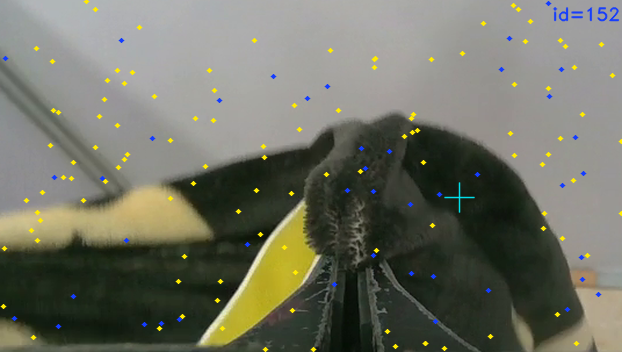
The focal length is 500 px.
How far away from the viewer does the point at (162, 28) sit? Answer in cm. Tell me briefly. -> Looks like 64.0 centimeters.
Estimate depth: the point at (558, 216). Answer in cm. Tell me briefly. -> 64.0 centimeters or so.
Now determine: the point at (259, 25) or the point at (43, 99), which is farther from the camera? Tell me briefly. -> Farther: the point at (43, 99)
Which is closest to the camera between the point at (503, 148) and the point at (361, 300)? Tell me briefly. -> I'd say the point at (361, 300).
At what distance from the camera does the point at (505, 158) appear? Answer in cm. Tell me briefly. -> That's 60.0 centimeters.
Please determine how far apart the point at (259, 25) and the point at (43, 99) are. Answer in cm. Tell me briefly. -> Roughly 44.1 centimeters in a straight line.
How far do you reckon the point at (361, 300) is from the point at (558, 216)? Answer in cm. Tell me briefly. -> 63.2 centimeters or so.
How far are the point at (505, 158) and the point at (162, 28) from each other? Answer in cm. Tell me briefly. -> Around 45.1 centimeters, point to point.
